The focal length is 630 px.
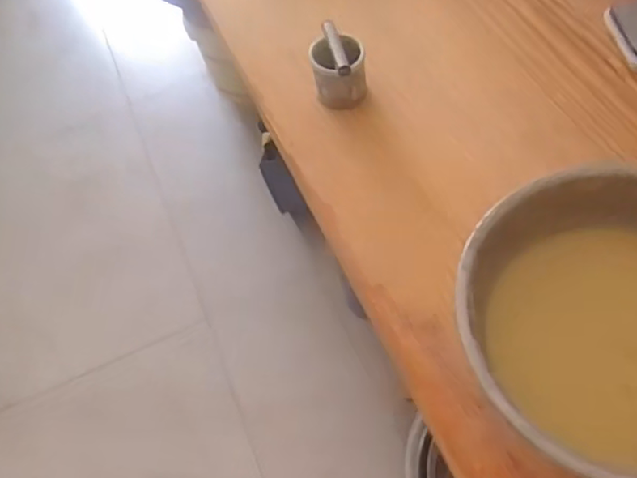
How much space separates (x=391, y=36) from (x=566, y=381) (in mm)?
560

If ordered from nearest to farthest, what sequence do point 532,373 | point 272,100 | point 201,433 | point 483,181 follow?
1. point 532,373
2. point 483,181
3. point 272,100
4. point 201,433

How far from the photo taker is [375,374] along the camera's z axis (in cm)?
123.4

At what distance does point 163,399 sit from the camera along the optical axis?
1.425 metres

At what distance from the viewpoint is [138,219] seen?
1.700m

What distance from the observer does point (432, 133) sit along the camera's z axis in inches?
33.22

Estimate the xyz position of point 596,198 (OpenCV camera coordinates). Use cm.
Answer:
(29.8, -4.4, 65.8)

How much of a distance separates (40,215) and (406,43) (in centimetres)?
123.0

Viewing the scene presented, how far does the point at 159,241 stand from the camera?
1669 mm

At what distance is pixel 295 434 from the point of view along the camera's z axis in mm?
1276

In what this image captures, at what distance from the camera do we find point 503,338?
2.160 feet

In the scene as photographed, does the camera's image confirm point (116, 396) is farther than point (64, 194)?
No

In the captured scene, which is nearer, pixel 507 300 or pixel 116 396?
pixel 507 300

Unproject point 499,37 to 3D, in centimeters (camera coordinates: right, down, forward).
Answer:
(27.2, -30.1, 91.9)

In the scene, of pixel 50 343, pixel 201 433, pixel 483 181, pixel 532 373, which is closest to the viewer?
pixel 532 373

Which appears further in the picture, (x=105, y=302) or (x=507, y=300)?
(x=105, y=302)

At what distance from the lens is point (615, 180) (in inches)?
25.84

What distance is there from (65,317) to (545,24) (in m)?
1.340

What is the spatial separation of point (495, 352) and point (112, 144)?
4.697ft

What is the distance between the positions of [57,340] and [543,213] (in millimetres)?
1356

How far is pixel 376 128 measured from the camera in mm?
853

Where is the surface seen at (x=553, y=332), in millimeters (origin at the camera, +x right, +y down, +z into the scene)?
(247, 99, 656)

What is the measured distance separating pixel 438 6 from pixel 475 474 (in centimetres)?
68.5
